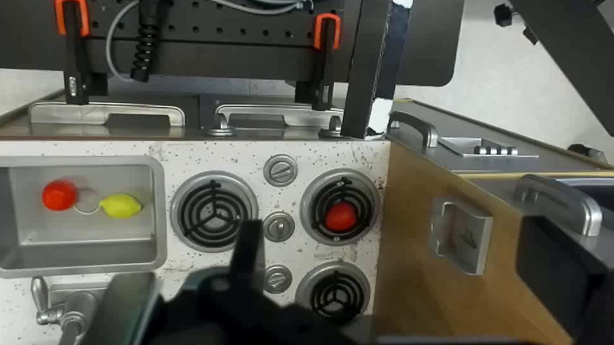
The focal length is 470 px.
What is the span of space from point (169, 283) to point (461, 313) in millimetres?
436

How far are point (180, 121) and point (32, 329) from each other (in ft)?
1.27

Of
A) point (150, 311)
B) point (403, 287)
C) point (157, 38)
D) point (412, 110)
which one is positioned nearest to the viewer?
point (150, 311)

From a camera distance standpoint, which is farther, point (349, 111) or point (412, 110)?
point (412, 110)

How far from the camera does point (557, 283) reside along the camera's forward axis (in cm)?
13.5

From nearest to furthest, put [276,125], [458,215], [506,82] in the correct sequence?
[458,215], [276,125], [506,82]

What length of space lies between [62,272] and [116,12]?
405 millimetres

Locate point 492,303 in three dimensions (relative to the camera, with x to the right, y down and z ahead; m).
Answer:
(0.198, 0.140, 0.496)

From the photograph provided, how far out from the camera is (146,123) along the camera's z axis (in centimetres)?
76.1

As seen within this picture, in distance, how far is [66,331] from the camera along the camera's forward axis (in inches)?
24.46

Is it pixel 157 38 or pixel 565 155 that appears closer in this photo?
pixel 157 38

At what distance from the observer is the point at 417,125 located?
773 millimetres

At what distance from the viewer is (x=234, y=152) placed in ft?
2.29

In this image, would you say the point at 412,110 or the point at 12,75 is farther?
the point at 12,75

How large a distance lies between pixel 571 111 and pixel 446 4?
1.14m

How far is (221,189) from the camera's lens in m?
0.70

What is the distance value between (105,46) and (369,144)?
399 mm

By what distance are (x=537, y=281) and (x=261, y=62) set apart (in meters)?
0.44

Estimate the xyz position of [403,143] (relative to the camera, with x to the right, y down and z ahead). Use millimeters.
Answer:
(150, -46, 726)

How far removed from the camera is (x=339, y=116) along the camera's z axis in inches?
30.91

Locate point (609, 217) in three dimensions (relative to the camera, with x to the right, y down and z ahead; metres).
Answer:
(0.293, 0.043, 0.451)

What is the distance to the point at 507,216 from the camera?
0.47 m

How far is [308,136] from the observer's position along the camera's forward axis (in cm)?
74.7
